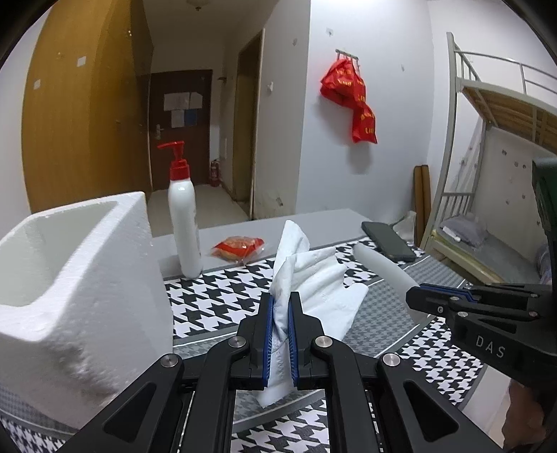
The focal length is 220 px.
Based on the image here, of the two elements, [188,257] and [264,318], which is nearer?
[264,318]

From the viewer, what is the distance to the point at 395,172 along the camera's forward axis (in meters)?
1.76

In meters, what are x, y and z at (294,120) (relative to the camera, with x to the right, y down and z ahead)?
(0.101, -0.700, 1.331)

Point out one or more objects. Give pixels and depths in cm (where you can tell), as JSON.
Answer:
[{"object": "houndstooth cloth", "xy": [213, 301], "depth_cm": 27.6}, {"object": "white pump bottle", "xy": [185, 222], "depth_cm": 27.6}, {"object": "crumpled white tissue", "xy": [313, 279], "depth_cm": 14.3}, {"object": "red packet", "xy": [238, 247], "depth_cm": 36.5}, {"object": "white foam box", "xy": [63, 279]}, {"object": "dark phone", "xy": [387, 242], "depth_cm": 43.4}]

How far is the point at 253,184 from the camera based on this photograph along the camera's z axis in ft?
7.02

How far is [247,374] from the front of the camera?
60 mm

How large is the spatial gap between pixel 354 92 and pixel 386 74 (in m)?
0.58

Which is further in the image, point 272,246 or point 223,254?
point 272,246

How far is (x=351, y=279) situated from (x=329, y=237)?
0.14 meters

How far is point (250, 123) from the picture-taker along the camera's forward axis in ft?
8.27

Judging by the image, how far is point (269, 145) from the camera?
1.73 m

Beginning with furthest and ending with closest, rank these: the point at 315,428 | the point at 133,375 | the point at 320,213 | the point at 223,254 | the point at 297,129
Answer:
the point at 297,129, the point at 320,213, the point at 223,254, the point at 315,428, the point at 133,375

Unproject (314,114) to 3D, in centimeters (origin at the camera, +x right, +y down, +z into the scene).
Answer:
(22.3, -69.9, 123.6)

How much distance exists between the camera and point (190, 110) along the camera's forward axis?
305.6cm

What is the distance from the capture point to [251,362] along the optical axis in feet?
0.22

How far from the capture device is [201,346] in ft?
0.68

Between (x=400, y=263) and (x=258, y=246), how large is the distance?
0.908 ft

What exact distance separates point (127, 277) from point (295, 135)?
1.39m
